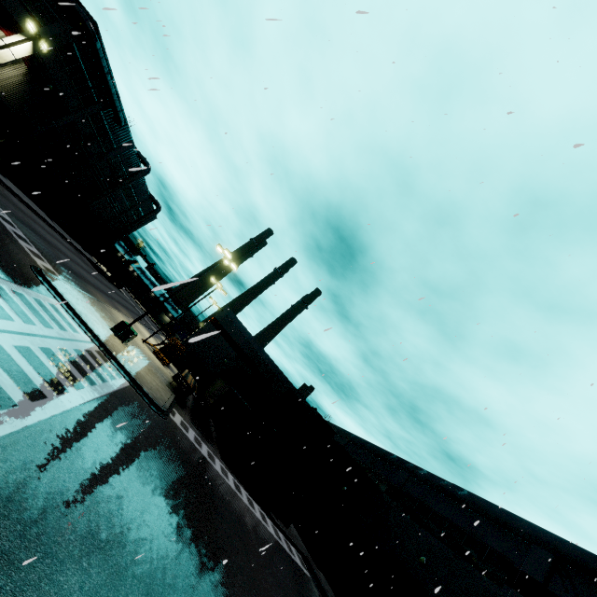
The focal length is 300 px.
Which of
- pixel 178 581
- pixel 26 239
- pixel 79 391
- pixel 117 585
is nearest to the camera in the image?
pixel 117 585

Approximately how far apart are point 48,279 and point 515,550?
29.3 metres

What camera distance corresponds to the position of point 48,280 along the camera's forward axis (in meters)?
16.1

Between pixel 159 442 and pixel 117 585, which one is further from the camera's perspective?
pixel 159 442

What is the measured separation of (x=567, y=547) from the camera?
1480 centimetres

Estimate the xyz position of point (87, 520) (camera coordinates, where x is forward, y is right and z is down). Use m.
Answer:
(5.96, -4.22, 4.45)

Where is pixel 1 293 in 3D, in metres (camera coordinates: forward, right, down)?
(10.37, -10.32, -0.18)

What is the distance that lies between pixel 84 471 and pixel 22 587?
332cm

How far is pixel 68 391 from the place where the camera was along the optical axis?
30.7 ft

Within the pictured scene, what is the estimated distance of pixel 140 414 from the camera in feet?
45.4

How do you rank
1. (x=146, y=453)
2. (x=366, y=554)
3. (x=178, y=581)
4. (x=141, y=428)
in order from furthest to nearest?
(x=366, y=554), (x=141, y=428), (x=146, y=453), (x=178, y=581)

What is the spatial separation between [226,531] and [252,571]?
5.64ft

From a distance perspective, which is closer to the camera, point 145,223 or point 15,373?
point 15,373

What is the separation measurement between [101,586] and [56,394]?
17.8 feet

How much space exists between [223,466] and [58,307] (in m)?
15.0

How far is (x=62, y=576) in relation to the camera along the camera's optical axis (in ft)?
15.3

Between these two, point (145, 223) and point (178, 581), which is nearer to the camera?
point (178, 581)

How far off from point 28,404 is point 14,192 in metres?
35.0

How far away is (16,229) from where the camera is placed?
19734 mm

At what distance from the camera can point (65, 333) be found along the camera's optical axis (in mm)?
13133

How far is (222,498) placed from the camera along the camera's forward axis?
1541 centimetres

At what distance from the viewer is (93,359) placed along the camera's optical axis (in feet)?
45.4

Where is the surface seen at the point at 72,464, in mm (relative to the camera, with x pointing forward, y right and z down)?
(6871, -5207, 3811)
